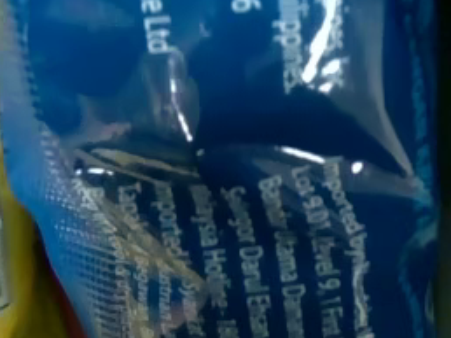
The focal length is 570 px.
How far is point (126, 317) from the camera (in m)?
0.07
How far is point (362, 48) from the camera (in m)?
0.07
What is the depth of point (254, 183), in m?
0.07
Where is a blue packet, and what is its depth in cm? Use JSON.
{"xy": [268, 254], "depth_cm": 6.7}
